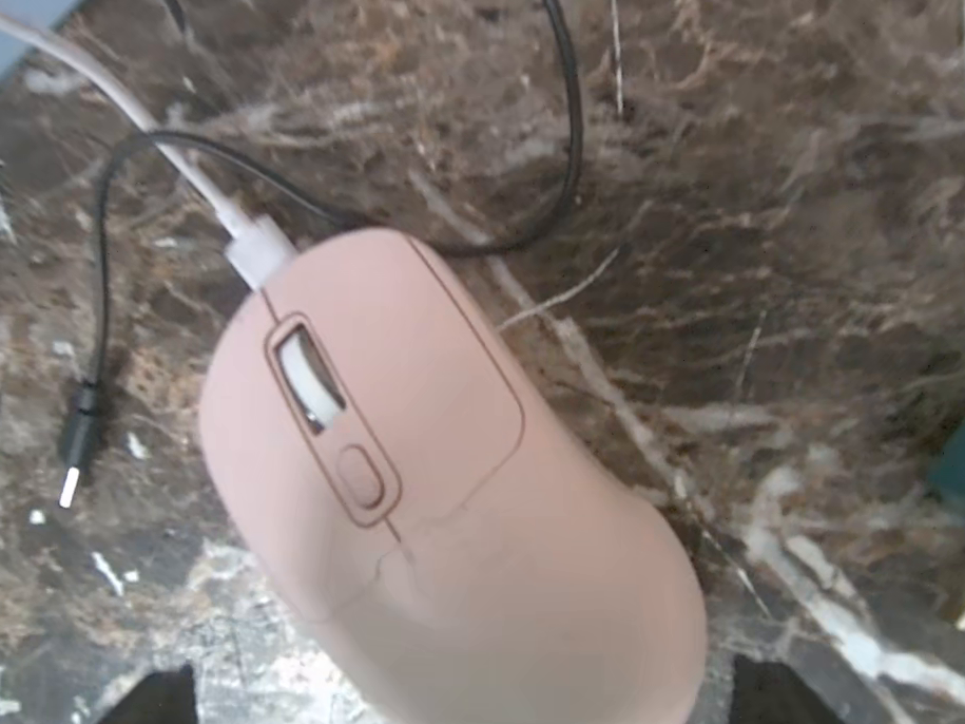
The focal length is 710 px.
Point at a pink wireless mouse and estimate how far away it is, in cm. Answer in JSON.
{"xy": [441, 516], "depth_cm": 11.1}
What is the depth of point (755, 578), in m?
0.139
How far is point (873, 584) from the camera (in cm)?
13.6
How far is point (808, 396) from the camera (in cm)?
13.7
